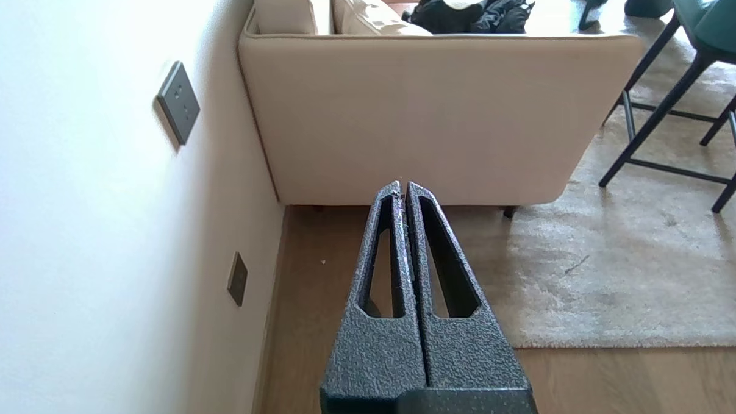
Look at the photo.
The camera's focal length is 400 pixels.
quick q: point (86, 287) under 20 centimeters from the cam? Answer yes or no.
No.
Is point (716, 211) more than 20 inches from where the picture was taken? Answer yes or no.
Yes.
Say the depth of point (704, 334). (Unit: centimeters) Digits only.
107.9
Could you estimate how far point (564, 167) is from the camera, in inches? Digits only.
41.8
